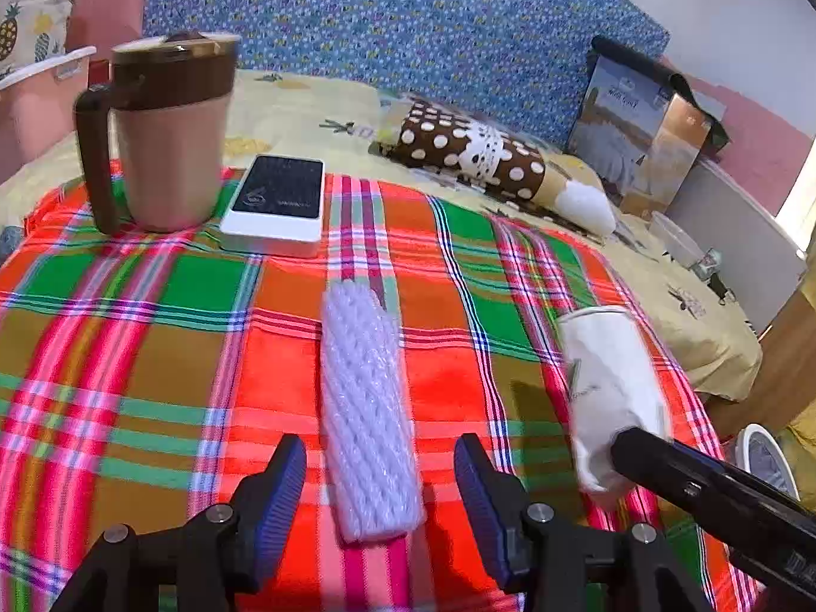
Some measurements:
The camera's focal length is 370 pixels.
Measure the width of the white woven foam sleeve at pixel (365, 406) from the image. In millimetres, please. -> Roughly 35 mm.
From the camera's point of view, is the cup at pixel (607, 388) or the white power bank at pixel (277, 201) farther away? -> The white power bank.
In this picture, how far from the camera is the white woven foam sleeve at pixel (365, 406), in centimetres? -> Roughly 14.2 cm.
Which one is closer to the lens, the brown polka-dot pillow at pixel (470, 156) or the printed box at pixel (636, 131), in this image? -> The brown polka-dot pillow.
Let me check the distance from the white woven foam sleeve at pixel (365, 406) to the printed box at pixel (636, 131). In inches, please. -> Roughly 50.4 in.
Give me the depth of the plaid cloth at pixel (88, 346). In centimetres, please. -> Roughly 13.9 cm.
